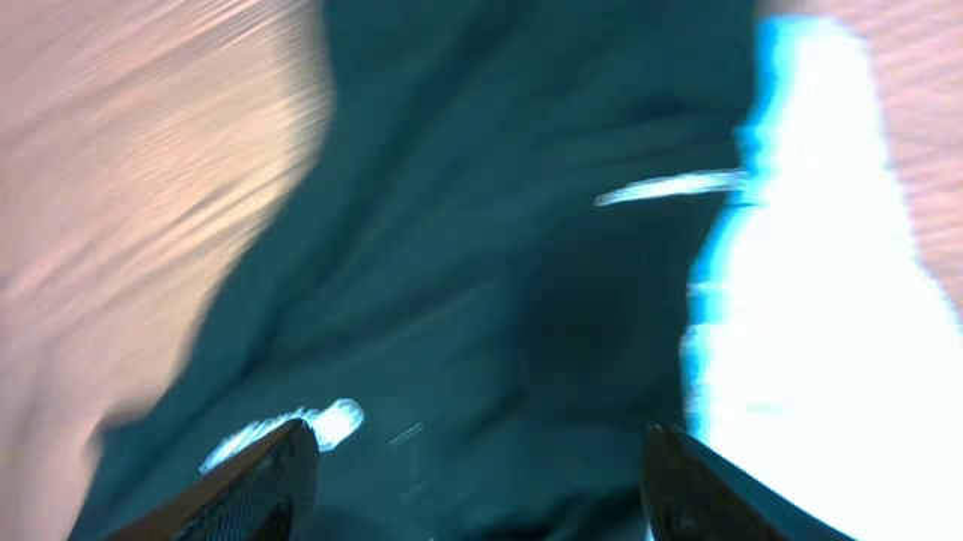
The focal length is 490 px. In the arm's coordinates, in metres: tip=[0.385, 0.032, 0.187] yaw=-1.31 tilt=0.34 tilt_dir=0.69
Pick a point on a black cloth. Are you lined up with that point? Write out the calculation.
Black cloth: pixel (497, 257)
Where the gripper would land: (527, 287)
Error right in the image ≈ -0.018 m
Error up in the image ≈ 0.017 m
Image right, in the arm's axes = (cos(yaw), sin(yaw)) = (cos(-1.31), sin(-1.31)) = (0.258, -0.966)
Image up, in the arm's axes = (-sin(yaw), cos(yaw)) = (0.966, 0.258)
Move = error right × image right + error up × image up = -0.018 × (0.258, -0.966) + 0.017 × (0.966, 0.258) = (0.012, 0.022) m
Target = tip + move = (0.385, 0.032) + (0.012, 0.022) = (0.397, 0.054) m
Length of the move = √(0.012² + 0.022²) = 0.025 m
Lined up (within 0.02 m)? 0.025 ≥ 0.02, so no
